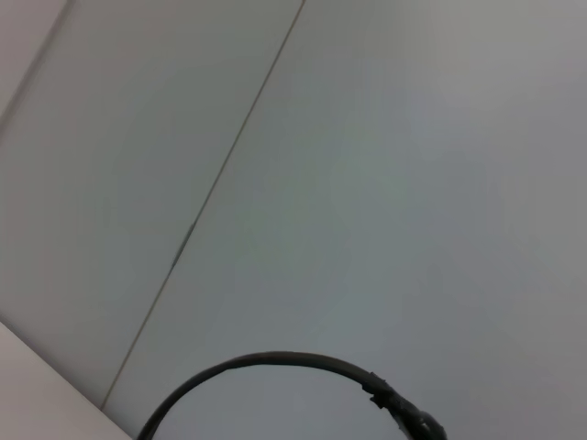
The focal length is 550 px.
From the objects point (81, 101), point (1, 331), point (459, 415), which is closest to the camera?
point (459, 415)

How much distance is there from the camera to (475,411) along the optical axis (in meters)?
0.41

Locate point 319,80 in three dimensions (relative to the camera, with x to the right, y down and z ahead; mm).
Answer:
(20, -140, 552)

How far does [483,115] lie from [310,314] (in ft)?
0.74

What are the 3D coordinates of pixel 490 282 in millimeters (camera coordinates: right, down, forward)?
(146, 47, 429)

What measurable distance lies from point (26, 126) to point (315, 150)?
442 mm

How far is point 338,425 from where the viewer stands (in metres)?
0.45

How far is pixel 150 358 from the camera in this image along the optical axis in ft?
1.82

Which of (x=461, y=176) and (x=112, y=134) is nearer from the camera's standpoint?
(x=461, y=176)

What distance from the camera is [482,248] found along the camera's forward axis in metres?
0.44

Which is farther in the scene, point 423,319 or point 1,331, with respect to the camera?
point 1,331

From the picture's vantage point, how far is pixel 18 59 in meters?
0.76

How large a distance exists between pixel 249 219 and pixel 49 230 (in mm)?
283

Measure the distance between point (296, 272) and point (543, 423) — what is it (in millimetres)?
228

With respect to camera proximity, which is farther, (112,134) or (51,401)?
(112,134)

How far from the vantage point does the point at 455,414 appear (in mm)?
415

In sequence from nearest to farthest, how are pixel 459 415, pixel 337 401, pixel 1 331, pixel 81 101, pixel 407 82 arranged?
pixel 459 415, pixel 337 401, pixel 407 82, pixel 1 331, pixel 81 101

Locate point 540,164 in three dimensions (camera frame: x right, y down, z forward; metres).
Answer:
(0.187, -0.044, 0.435)

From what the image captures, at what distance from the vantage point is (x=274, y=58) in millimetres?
586

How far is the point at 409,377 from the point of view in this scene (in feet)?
1.43

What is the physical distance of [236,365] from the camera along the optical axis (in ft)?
1.67

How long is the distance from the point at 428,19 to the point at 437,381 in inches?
12.60

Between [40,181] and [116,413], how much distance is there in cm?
32.0
